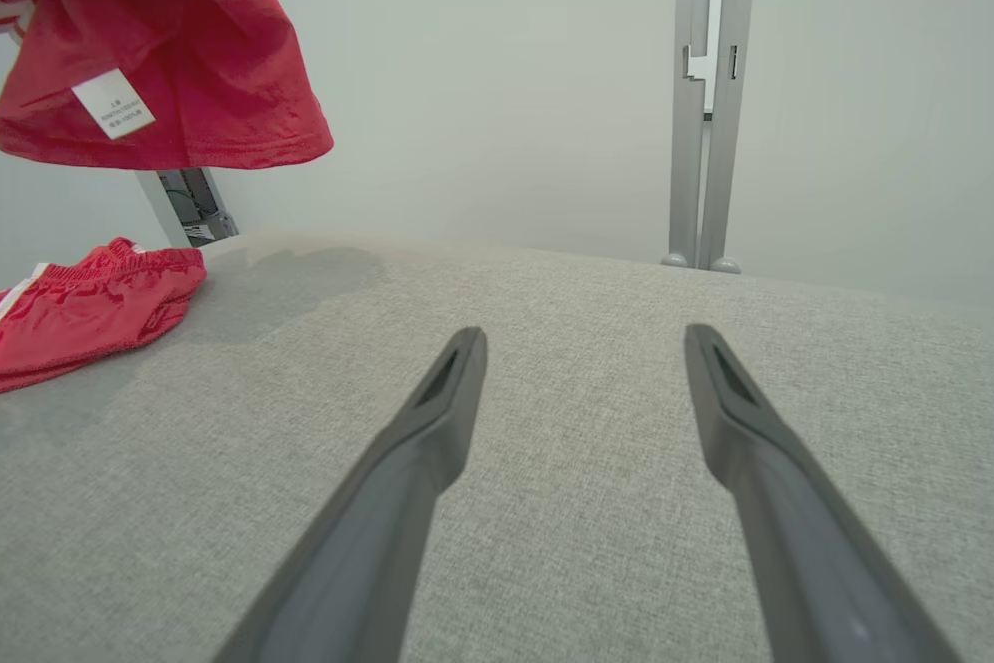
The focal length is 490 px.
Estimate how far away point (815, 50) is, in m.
0.52
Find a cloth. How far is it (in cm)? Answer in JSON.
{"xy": [89, 309], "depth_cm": 35.0}
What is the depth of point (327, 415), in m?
0.25
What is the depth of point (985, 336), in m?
0.28
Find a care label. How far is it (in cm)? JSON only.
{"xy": [111, 101], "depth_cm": 27.3}
